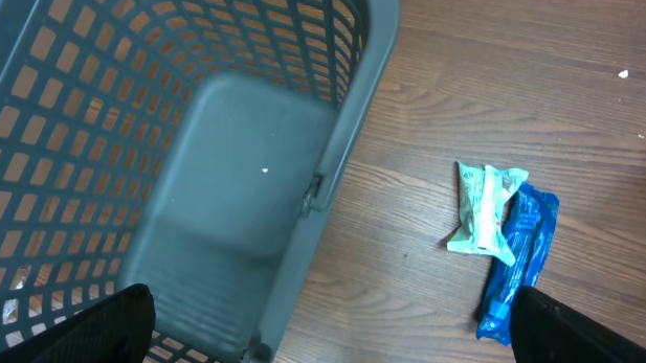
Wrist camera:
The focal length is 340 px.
The camera is separated from pixel (x=129, y=258) by 46 cm.
The photo places pixel (x=432, y=172) at a depth of 46 cm.
Measured from the camera, pixel (x=174, y=106) is 45 cm away.
